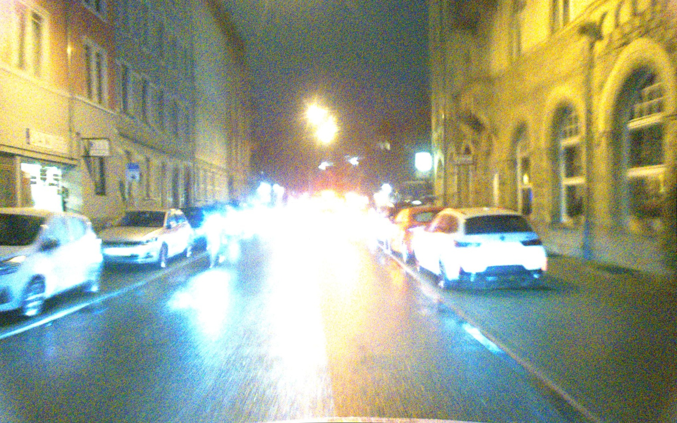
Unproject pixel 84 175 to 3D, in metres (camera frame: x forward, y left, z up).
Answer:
(20.56, 9.39, 1.14)

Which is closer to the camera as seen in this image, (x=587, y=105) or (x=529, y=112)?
(x=587, y=105)

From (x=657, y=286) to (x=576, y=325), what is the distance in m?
3.01

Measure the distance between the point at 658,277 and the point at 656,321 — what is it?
10.1 ft

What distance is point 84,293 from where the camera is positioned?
10235mm

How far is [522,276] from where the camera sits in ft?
32.8

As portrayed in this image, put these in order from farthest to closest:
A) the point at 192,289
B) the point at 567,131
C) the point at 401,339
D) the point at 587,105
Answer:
the point at 567,131
the point at 587,105
the point at 192,289
the point at 401,339

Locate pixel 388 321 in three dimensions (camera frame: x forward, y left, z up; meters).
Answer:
(7.75, -0.61, -1.47)

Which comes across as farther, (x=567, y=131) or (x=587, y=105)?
(x=567, y=131)

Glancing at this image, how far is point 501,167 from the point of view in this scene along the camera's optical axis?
64.0ft

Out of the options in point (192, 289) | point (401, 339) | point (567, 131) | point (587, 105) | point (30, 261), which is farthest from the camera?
point (567, 131)

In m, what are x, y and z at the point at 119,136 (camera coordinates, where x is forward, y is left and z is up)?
(23.99, 9.45, 2.85)

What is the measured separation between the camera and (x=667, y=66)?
9856 millimetres

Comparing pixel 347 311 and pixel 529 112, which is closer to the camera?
pixel 347 311

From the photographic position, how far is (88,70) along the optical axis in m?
21.1

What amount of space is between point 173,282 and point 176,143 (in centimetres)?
2281

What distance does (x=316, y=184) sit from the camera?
76825 mm

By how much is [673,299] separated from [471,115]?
46.8ft

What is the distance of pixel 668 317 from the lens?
23.8 feet

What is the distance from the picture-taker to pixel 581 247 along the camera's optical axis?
527 inches

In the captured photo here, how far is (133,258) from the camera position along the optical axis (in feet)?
46.6

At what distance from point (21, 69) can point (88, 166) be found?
4467mm

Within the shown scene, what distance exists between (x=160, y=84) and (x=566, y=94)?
22.7 m
